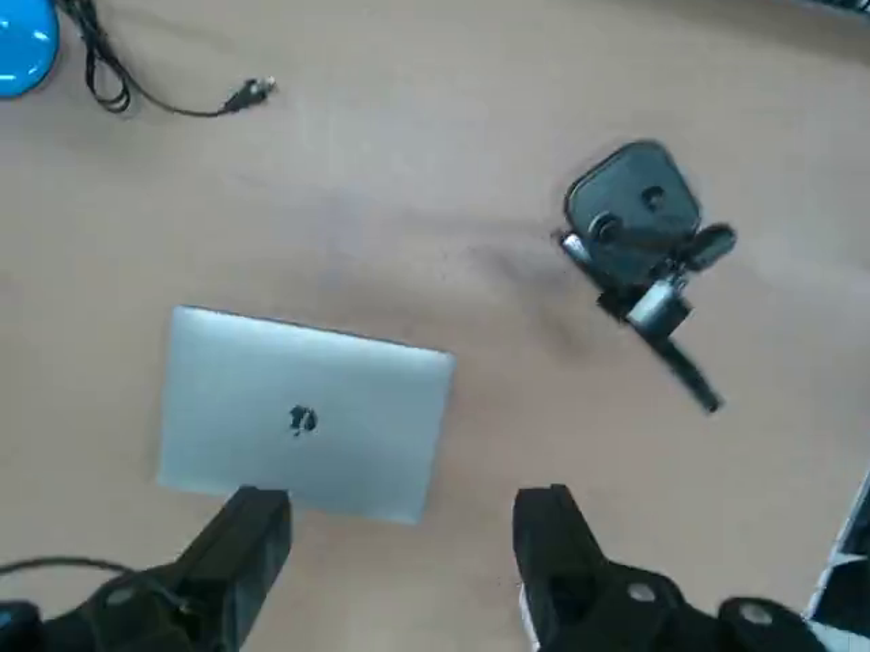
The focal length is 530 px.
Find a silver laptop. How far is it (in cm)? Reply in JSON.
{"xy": [328, 417], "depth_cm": 58.9}
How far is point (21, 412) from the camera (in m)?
0.577
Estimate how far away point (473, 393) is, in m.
0.603
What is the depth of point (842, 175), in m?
0.574
